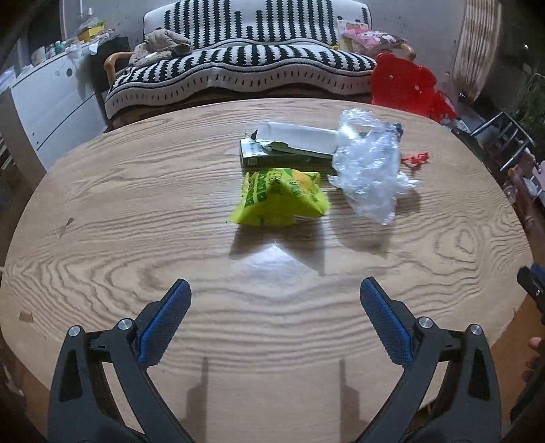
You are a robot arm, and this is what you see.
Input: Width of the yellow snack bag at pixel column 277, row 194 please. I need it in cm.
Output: 5.3
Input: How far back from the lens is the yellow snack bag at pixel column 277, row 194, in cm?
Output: 17.9
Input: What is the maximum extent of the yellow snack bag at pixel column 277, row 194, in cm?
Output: 7.8
